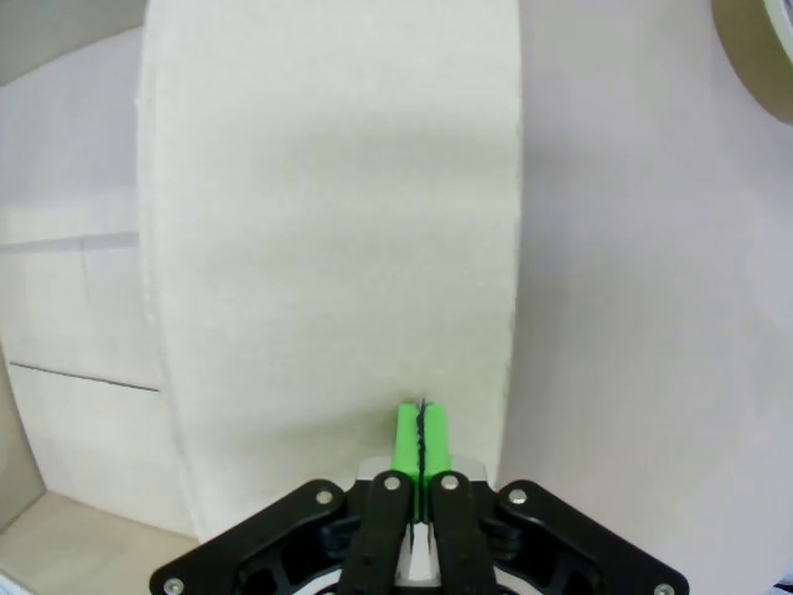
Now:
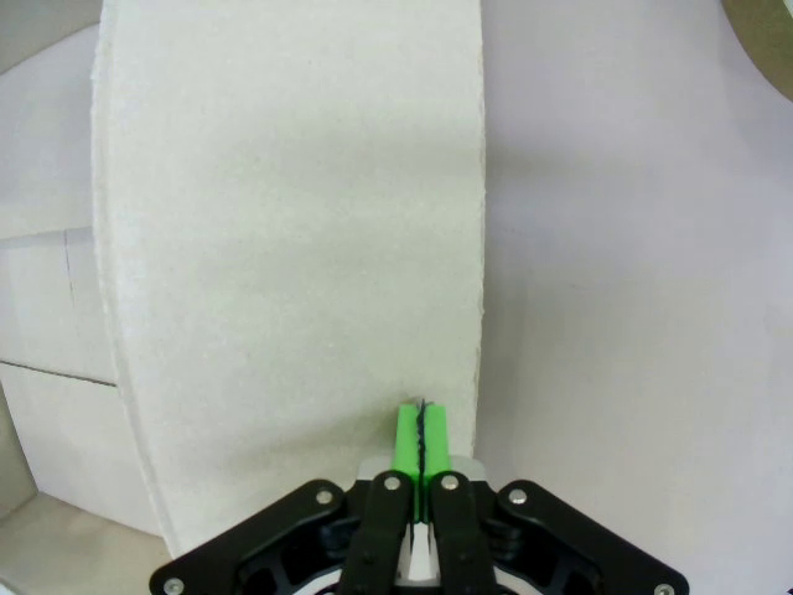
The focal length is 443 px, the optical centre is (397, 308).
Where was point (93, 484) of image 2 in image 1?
[104, 483]
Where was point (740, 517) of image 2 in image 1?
[730, 517]
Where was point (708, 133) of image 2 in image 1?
[700, 152]
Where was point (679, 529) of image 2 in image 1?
[671, 528]
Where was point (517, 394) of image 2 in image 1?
[517, 398]
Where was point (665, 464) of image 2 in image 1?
[658, 465]
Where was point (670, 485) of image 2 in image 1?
[662, 485]
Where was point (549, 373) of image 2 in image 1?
[547, 378]
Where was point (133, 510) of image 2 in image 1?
[143, 508]
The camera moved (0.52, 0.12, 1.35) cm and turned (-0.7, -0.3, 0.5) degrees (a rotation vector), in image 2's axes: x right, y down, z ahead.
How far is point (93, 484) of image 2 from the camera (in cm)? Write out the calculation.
In image 1: (104, 483)
Lens distortion: too large to triangulate
Estimated depth ≈ 25.6 cm
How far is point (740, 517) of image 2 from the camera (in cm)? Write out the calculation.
In image 1: (730, 517)
Lens distortion: too large to triangulate
Estimated depth ≈ 21.2 cm
